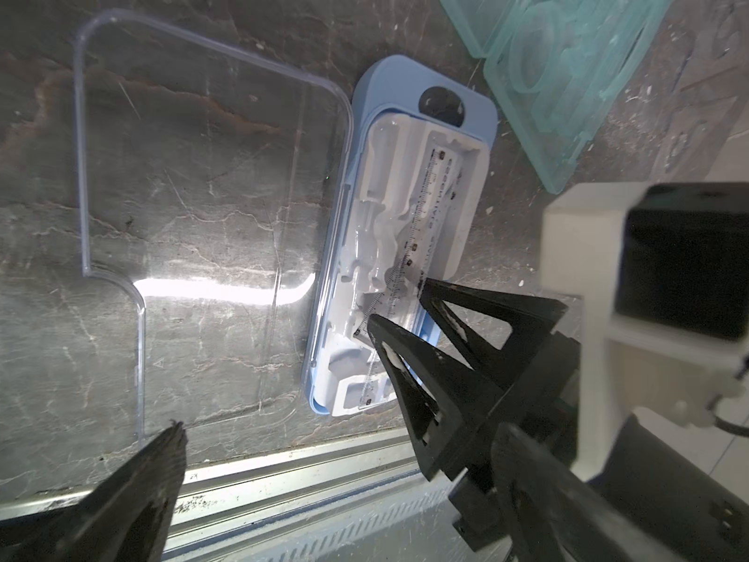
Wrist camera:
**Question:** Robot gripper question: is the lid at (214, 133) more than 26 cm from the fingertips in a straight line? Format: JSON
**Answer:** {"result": false}

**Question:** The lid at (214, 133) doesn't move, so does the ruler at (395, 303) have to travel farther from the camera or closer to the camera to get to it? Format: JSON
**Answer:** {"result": "closer"}

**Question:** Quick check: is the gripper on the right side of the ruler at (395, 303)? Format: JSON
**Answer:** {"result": false}

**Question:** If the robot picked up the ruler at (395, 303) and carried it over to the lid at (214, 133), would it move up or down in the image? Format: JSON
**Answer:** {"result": "up"}

